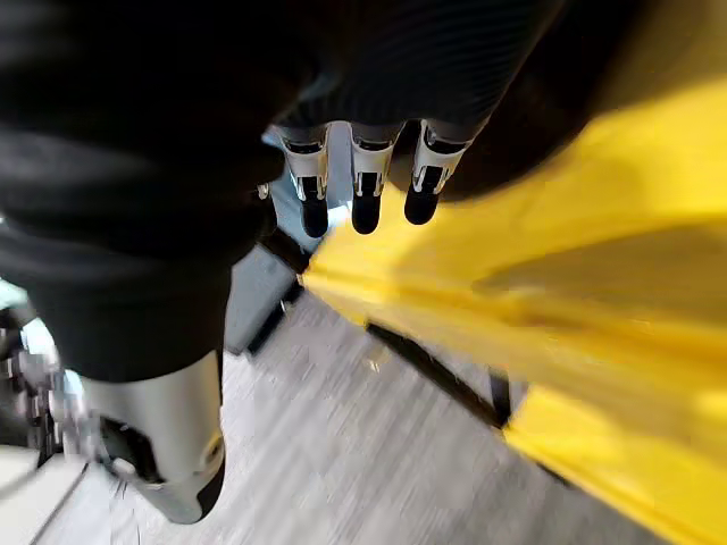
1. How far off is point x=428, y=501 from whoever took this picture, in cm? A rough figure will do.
approx. 75 cm
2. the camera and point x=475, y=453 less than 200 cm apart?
yes
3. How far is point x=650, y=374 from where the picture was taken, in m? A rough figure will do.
approx. 0.11 m
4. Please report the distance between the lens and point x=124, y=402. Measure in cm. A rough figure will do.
approx. 7 cm
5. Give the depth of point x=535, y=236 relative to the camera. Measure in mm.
approx. 171 mm
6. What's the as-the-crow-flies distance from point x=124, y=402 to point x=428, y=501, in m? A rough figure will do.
approx. 0.83 m
